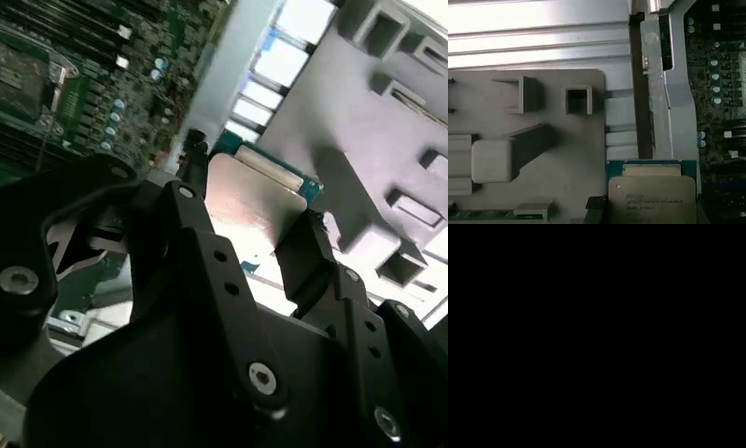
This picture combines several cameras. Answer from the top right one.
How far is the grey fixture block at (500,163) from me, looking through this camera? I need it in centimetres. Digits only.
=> 22.4
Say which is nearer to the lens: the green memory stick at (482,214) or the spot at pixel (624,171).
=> spot at pixel (624,171)
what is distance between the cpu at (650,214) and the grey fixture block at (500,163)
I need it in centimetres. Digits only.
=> 11.7
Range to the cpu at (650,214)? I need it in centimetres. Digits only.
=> 15.2
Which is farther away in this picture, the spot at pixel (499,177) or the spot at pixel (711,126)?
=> spot at pixel (711,126)
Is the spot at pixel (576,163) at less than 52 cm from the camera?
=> yes
